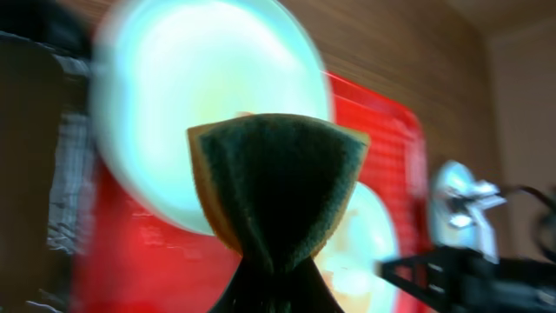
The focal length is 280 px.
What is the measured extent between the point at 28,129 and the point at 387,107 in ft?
1.186

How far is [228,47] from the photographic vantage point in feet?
0.745

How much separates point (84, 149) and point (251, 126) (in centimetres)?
12.9

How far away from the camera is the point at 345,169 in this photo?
0.286 feet

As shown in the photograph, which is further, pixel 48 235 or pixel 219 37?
pixel 219 37

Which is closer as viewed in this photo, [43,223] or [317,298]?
[317,298]

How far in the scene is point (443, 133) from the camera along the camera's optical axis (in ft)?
1.651

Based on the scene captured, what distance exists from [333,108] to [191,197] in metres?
0.184

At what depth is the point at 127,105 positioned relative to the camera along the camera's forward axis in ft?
0.574

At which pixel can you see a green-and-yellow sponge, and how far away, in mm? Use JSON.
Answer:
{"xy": [276, 187], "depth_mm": 83}

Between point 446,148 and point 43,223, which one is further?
point 446,148

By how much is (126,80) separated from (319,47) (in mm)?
210

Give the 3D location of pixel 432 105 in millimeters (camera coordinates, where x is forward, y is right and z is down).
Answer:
(487, 266, -90)

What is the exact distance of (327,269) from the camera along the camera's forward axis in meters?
0.273

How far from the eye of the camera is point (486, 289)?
25.8cm

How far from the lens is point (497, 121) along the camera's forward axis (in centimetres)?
74.1

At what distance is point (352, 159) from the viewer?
0.089 meters

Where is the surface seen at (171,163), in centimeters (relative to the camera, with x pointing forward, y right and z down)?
(19.2, -7.3, 0.4)
